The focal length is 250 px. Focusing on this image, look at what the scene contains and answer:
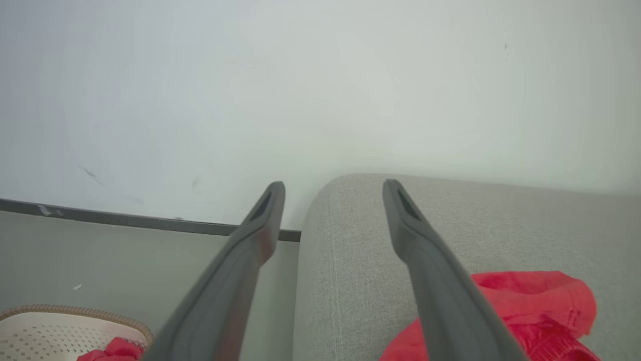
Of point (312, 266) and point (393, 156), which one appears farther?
point (393, 156)

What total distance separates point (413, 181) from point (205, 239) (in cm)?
58.0

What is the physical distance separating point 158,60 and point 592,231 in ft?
2.522

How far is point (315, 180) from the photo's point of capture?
0.586 meters

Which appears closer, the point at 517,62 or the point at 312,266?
the point at 312,266

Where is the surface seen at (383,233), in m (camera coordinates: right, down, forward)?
(0.082, 0.074, 0.328)

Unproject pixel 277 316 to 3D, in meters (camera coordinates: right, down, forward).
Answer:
(-0.101, 0.315, 0.556)

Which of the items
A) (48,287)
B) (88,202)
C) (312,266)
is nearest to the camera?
(312,266)

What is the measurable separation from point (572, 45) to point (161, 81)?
0.721 meters

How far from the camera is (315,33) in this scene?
402mm

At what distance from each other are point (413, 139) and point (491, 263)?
0.288 meters

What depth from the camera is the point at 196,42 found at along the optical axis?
16.31 inches

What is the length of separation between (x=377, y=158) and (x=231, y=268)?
0.501 m

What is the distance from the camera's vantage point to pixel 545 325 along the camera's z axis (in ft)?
0.567

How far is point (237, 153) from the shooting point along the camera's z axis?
21.50 inches

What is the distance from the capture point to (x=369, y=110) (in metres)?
0.477

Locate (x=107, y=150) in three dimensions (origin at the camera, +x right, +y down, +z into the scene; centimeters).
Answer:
(-49.0, -6.2, 54.9)

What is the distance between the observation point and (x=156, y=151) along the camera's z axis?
1.797ft

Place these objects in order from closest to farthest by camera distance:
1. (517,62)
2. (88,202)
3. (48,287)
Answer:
(517,62) < (48,287) < (88,202)

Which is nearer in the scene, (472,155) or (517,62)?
(517,62)

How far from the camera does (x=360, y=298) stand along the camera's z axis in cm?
26.6

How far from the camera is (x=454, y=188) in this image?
0.439 m

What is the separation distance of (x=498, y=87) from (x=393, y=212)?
0.489 metres
